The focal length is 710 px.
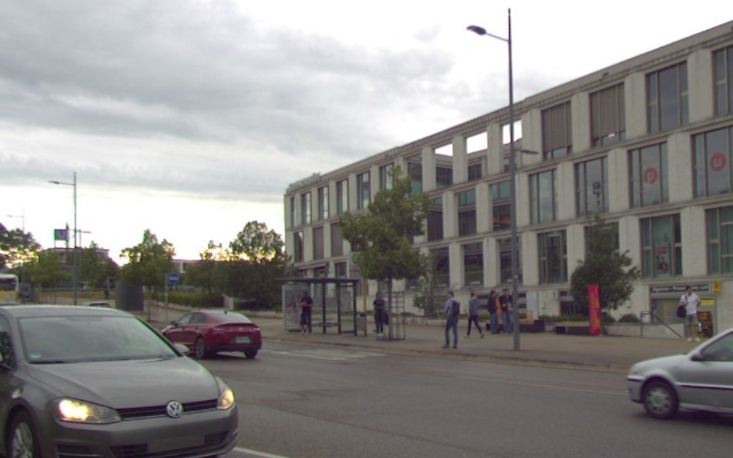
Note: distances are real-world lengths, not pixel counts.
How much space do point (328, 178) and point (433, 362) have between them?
2094 inches

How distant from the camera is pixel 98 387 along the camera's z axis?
6.90 metres

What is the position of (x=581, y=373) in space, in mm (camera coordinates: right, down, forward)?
(5366, 3490, 17184)

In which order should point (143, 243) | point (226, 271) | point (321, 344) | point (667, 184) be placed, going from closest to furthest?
point (321, 344)
point (667, 184)
point (143, 243)
point (226, 271)

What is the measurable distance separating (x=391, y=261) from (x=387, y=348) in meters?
3.15

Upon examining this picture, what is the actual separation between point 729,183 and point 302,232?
50.5 metres

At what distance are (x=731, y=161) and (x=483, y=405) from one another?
29.0 metres

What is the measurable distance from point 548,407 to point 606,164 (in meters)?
32.6

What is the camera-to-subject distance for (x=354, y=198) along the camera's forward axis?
68618mm

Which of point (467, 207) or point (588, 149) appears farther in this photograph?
point (467, 207)

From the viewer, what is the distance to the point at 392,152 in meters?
63.0

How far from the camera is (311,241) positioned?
3021 inches

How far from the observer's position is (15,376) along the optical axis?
6.88 metres

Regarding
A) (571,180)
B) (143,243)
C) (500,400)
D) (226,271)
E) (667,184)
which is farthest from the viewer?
(226,271)

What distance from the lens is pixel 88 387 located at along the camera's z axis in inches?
269

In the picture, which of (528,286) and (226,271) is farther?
(226,271)

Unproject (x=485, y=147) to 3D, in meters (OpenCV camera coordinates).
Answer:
(8.62, -5.70, 51.47)

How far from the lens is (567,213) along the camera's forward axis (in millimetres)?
44004

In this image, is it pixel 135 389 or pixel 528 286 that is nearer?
pixel 135 389

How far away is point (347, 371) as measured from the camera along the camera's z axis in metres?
18.9

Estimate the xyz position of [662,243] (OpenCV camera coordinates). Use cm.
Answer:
(1645, 74, 3836)

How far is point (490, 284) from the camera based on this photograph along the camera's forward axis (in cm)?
5030

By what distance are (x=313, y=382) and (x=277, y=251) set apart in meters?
40.3
